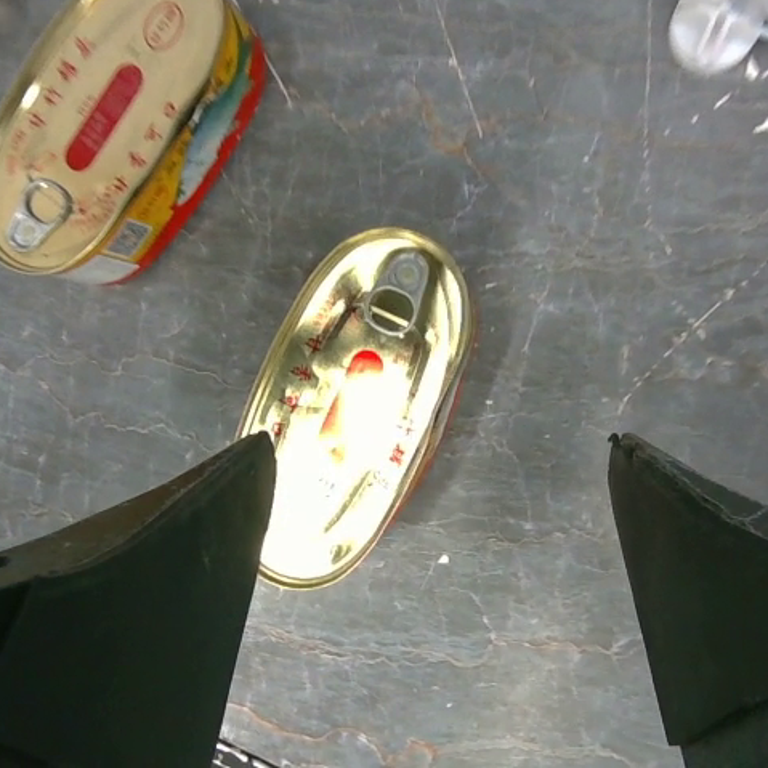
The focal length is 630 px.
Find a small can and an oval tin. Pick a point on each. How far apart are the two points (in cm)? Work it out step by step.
Small can: pixel (121, 119), depth ≈ 25.5 cm
Oval tin: pixel (353, 398), depth ≈ 24.4 cm
Gap in the image plane ≈ 15.1 cm
Depth gap = 25.5 − 24.4 = 1.1 cm
Distance = √(gap in the image plane² + depth gap²) = √(15.1² + 1.1²) = 15.1 cm
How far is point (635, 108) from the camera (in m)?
0.268
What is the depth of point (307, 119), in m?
0.286
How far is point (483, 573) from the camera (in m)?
0.279
